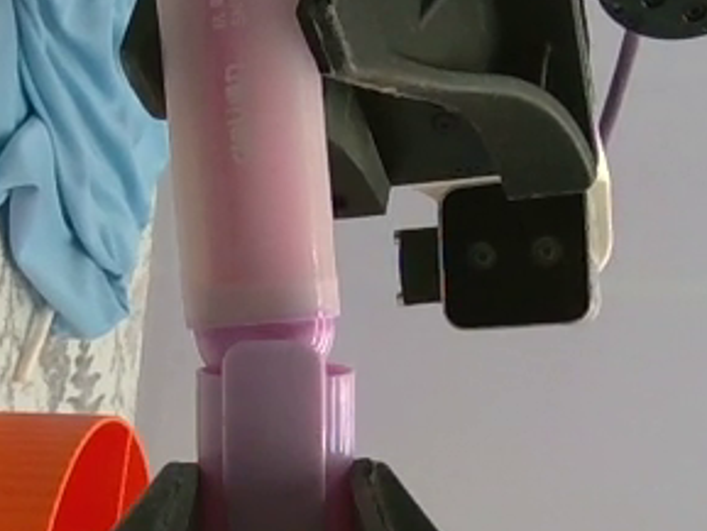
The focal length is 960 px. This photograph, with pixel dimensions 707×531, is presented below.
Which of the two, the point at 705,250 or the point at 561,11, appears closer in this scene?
the point at 561,11

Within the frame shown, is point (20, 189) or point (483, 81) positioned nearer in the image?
point (483, 81)

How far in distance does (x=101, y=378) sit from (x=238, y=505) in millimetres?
525

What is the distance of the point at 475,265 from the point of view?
278 millimetres

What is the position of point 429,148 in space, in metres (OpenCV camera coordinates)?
(0.019, -0.029, 0.250)

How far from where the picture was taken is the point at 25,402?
0.50 m

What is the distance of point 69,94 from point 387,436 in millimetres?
359

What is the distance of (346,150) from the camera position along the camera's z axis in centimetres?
23.0

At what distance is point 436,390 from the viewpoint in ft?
2.45

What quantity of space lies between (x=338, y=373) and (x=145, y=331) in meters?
0.65

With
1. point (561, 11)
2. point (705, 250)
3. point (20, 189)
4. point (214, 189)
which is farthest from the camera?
point (705, 250)

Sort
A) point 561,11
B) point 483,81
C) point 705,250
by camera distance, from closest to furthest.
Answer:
point 483,81, point 561,11, point 705,250

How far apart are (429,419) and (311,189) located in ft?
2.01

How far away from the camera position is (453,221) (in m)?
0.28

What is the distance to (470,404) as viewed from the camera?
0.74 m

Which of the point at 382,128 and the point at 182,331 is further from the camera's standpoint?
the point at 182,331

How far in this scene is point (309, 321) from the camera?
5.59 inches

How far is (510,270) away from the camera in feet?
0.90

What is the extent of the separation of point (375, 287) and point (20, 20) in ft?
1.26

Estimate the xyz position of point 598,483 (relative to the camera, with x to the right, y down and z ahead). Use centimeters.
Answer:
(18.1, 16.2, 71.5)

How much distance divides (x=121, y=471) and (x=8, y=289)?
15.9cm

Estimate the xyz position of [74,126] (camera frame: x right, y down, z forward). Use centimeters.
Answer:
(-15.1, -7.5, 51.9)

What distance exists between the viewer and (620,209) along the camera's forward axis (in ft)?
2.57
